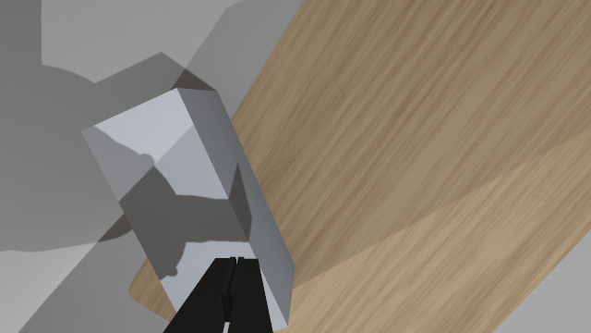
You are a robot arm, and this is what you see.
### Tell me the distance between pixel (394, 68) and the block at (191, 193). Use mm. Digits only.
140

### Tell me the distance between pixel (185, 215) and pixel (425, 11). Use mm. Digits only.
178

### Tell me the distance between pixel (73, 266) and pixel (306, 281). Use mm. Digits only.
173

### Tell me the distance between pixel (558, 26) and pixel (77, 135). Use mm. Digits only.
310

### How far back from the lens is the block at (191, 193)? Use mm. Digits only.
159

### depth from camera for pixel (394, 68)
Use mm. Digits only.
202

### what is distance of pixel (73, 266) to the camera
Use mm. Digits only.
244

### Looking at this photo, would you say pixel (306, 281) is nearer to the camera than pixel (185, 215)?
No

